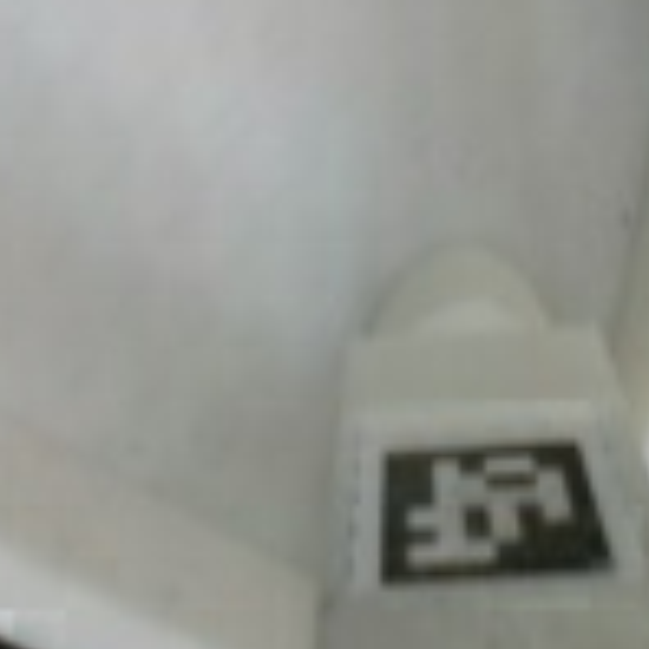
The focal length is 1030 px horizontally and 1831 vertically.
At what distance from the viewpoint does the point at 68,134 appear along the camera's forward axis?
157mm

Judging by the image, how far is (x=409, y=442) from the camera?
9.3cm

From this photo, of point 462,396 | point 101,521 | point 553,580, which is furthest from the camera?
point 101,521

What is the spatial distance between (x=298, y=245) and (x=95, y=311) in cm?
3.1

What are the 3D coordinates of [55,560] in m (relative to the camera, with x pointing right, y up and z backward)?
(-0.035, -0.017, -0.140)

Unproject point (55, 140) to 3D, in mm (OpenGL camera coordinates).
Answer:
(-39, 15, -157)

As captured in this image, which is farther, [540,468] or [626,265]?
[626,265]

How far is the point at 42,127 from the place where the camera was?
0.514 feet

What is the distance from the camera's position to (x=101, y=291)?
159 millimetres

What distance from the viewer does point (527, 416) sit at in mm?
95

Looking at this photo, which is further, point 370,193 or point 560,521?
point 370,193

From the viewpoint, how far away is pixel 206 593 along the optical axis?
14.8cm

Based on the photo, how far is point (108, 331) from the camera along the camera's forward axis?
0.160m

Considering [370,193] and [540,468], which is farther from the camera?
[370,193]

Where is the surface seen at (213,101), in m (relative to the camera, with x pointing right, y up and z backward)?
(-0.016, 0.018, -0.155)

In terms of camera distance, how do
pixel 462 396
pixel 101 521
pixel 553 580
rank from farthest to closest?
pixel 101 521 > pixel 462 396 > pixel 553 580

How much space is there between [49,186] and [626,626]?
4.27 inches

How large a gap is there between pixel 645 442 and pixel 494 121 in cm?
3.7

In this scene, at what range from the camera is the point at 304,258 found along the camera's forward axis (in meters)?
0.157

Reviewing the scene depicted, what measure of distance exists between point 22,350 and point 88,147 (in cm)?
2.0

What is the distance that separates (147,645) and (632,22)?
0.084 metres

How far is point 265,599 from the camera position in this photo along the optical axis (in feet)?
0.498

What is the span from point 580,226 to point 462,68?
0.073ft
